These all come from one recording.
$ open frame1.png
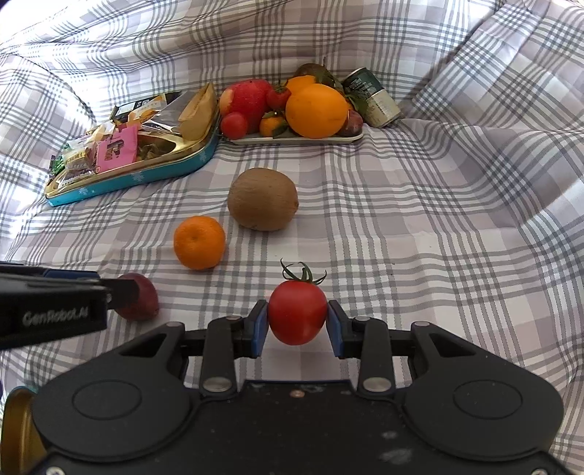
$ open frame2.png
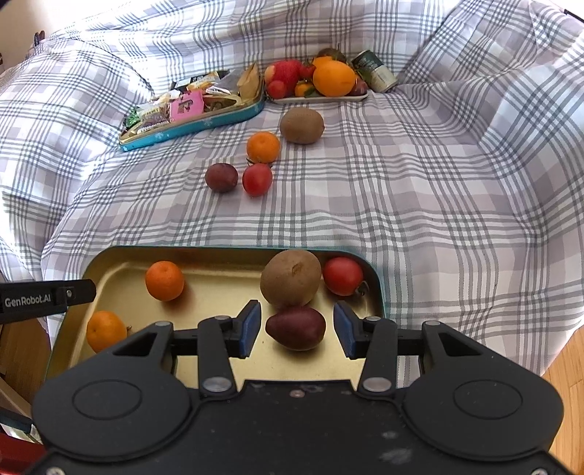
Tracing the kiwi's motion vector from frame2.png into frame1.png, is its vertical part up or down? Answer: Up
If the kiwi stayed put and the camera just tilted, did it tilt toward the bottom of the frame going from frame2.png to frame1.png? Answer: Yes
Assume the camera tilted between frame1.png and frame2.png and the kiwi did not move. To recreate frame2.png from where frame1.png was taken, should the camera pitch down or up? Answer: Up
